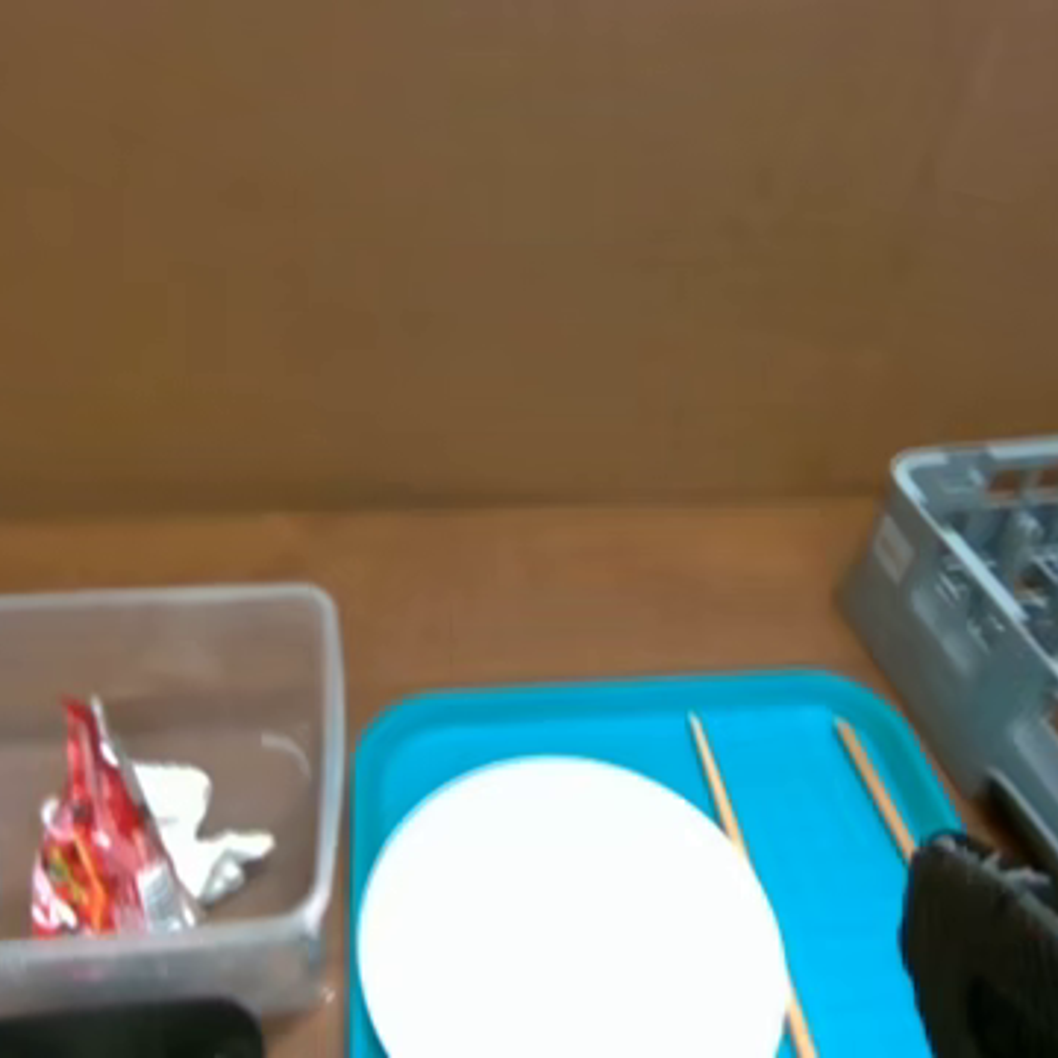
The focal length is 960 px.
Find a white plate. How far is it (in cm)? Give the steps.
Position in the image: (571, 936)
Edge pixels: (360, 908), (768, 908)
Apparent size = 768 − 360 = 408 px
True size ≈ 18.6 cm
Distance from the camera = focal length × true size / apparent size = 960 × 18.6 / 408 = 43.8 cm
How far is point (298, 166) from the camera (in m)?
0.538
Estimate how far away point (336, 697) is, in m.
0.433
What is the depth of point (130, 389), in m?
0.636
